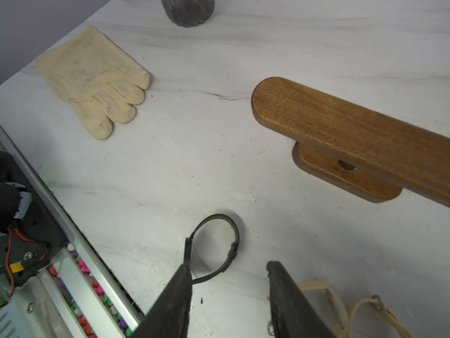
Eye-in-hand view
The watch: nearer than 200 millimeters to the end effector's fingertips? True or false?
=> true
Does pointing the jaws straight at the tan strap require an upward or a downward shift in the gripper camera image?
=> down
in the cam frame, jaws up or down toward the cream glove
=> up
